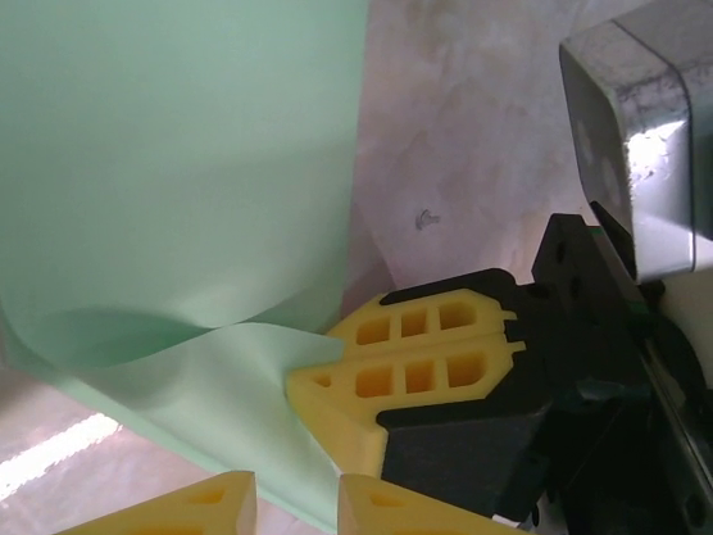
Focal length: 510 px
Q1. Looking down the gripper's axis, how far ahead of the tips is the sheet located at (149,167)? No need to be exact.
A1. About 5 cm.

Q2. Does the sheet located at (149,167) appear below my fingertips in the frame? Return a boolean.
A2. False.

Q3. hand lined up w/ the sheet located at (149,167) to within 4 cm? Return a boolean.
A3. False

